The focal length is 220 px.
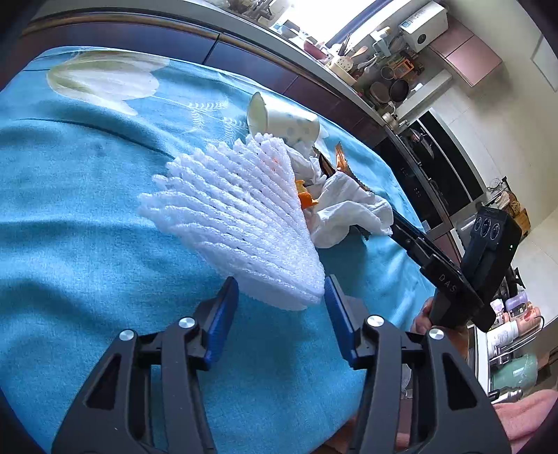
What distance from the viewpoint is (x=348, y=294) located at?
0.195 meters

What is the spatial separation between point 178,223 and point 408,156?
5.275ft

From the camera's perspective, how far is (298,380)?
0.116 meters

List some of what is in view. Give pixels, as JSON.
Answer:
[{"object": "white foam fruit-net sleeve", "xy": [230, 217]}]

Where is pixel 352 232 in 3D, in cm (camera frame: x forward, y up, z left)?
(25.6, -0.8, -8.8)

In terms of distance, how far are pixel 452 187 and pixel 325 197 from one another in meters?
1.790

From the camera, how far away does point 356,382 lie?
5.54 inches

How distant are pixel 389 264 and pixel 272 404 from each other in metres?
0.255

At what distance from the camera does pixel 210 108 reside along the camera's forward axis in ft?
0.669

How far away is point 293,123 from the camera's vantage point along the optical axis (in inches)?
8.53

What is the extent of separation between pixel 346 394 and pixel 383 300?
132 millimetres

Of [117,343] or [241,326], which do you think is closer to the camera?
[117,343]

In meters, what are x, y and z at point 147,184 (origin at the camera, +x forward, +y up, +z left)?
(0.120, 0.028, 0.088)

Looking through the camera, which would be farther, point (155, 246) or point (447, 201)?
point (447, 201)

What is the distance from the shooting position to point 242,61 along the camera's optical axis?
463 millimetres

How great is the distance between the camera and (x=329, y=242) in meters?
0.178

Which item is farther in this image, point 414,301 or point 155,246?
point 414,301

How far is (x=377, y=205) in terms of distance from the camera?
0.168m
